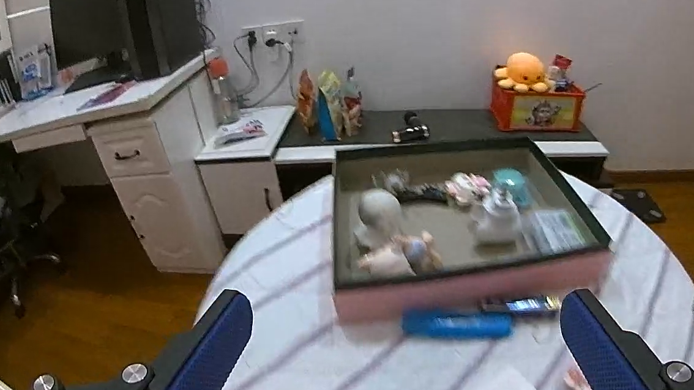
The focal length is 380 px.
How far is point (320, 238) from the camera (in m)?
0.436
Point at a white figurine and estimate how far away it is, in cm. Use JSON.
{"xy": [379, 210], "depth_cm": 38.1}
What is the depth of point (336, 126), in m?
1.267
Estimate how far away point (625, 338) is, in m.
0.076
